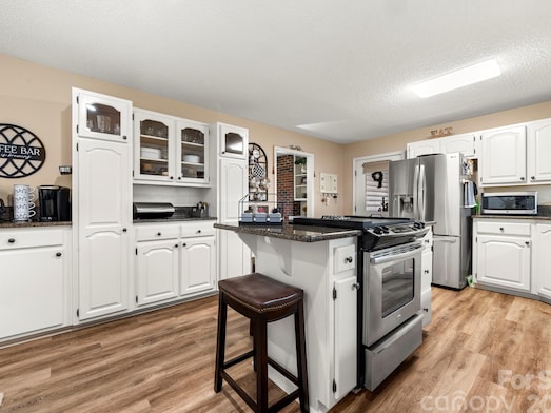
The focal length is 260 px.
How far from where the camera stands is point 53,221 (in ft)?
7.38

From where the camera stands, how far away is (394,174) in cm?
412

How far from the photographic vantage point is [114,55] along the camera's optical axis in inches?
92.3

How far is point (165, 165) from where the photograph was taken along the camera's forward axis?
123 inches

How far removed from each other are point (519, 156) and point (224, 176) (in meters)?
3.77

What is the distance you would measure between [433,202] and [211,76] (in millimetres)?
3313

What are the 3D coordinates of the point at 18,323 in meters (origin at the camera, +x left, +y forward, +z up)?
(2.05, 2.05, -0.94)

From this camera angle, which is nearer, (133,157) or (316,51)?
(316,51)

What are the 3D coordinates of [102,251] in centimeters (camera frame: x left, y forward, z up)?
(164, 245, -42)

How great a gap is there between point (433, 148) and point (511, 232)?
1557mm

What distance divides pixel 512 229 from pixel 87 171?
15.6 ft

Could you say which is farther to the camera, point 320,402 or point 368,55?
point 368,55

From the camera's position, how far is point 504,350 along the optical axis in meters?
2.07

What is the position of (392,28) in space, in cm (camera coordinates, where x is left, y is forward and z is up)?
(-89, 203, 135)

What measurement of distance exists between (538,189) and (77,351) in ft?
17.8

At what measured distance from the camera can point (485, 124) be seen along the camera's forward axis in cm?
395

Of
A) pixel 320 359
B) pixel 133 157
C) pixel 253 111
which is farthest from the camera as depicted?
pixel 253 111

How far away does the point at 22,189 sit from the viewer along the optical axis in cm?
221

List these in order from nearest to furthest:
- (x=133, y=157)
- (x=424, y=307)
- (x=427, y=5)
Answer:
(x=427, y=5)
(x=424, y=307)
(x=133, y=157)

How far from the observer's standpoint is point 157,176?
3.02 meters

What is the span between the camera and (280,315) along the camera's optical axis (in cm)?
132

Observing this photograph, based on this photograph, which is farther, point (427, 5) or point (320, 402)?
point (427, 5)

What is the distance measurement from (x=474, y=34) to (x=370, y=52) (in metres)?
0.76
